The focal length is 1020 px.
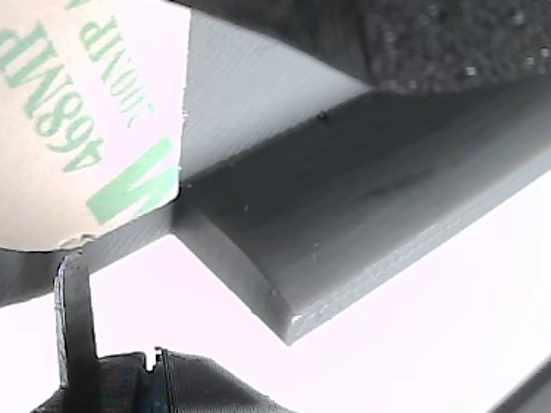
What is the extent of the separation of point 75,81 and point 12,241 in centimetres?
1.9

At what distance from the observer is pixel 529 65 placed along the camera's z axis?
6.7cm

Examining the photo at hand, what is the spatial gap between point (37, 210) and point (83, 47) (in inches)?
0.74

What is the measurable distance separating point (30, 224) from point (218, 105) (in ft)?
0.09

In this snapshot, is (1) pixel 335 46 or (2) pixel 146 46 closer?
(1) pixel 335 46

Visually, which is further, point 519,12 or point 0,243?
point 0,243

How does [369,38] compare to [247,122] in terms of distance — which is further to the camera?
[247,122]

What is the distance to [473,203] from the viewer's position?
130mm

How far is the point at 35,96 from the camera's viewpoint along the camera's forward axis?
90 millimetres

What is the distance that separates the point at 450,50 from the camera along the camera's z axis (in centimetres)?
6.4

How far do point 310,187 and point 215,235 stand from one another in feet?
0.04

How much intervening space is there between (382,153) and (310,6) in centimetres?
7.0

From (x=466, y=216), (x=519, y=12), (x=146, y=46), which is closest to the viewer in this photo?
(x=519, y=12)

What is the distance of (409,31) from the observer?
0.06 meters

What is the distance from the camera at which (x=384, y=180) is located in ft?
0.41

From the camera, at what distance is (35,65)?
8.8 cm

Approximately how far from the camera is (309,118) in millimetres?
130

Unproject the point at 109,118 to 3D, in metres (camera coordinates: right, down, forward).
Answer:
(-0.016, -0.009, 0.099)

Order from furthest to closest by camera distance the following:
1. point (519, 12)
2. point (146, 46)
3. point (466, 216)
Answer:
1. point (466, 216)
2. point (146, 46)
3. point (519, 12)

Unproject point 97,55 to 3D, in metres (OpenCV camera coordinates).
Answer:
(-0.016, -0.014, 0.092)

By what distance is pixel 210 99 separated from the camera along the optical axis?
11.1 centimetres

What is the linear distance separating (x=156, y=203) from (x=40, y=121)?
2.4 cm

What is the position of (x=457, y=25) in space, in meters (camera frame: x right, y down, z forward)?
(0.011, -0.011, 0.061)
